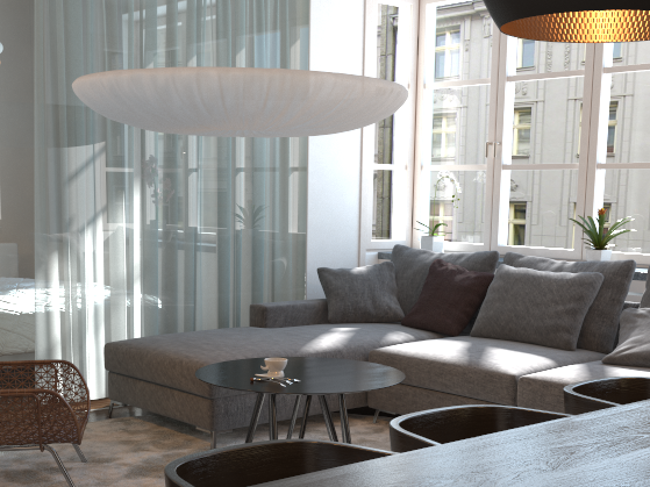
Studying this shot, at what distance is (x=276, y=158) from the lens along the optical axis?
632 centimetres

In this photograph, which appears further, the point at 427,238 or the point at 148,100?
the point at 427,238

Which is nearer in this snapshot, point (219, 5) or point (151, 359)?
point (151, 359)

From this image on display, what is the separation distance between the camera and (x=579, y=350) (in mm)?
5164

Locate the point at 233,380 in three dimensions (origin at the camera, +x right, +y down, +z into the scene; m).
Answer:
(-0.35, 0.53, 3.93)

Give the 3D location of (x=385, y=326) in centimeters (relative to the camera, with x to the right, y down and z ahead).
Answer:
(35, 47, 592)

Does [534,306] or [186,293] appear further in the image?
[186,293]

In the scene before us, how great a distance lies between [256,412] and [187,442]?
2.99 feet

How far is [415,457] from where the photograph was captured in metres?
2.00

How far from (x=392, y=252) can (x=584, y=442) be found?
14.2 ft

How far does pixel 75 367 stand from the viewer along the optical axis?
4499 millimetres

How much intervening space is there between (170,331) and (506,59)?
104 inches

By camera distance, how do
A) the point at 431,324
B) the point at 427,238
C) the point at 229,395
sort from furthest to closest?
the point at 427,238 > the point at 431,324 > the point at 229,395

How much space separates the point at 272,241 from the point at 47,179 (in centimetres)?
152

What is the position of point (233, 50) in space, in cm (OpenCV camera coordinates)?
(-53, -109, 608)

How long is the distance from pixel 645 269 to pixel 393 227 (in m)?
38.4

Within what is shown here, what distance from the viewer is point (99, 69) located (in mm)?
5513

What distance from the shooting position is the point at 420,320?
581 cm

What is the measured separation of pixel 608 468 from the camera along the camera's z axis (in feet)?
6.35

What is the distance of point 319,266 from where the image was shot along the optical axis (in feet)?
21.6

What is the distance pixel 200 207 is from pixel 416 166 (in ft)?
5.81

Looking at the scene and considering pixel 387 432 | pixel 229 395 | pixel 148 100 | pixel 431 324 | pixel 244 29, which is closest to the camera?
pixel 148 100

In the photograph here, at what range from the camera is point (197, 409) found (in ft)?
15.6
